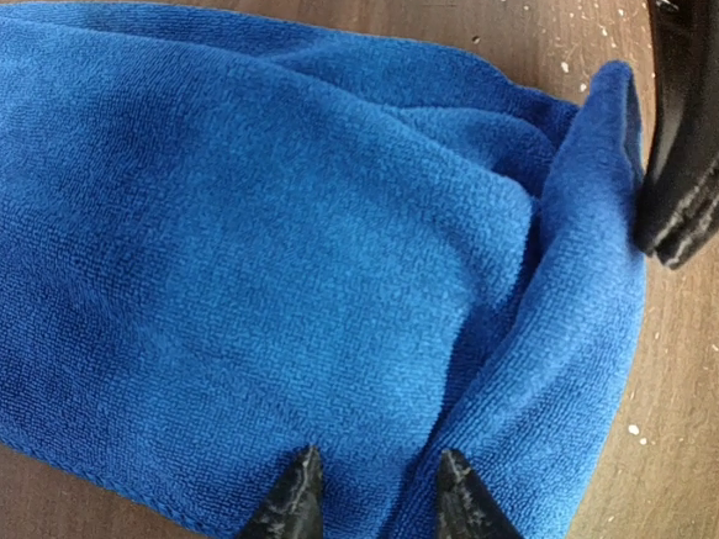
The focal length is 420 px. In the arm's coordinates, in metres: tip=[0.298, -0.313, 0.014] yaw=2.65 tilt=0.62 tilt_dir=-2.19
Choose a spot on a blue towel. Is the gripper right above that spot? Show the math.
Blue towel: pixel (262, 239)
Spot straight below the gripper: (377, 470)
Gap right in the image ≈ -0.027 m
Gap up in the image ≈ 0.055 m
Image right, in the arm's axes = (cos(yaw), sin(yaw)) = (cos(2.65), sin(2.65)) = (-0.882, 0.472)
Image up, in the arm's axes = (-sin(yaw), cos(yaw)) = (-0.472, -0.882)
Move = gap right · image right + gap up · image up = -0.027 · (-0.882, 0.472) + 0.055 · (-0.472, -0.882) = (-0.002, -0.061) m
Target = tip + move = (0.298, -0.313) + (-0.002, -0.061) = (0.296, -0.374) m
Distance to move = √((-0.002)² + (-0.061)²) = 0.061 m
Lined up (within 0.02 m)? 0.061 ≥ 0.02, so no
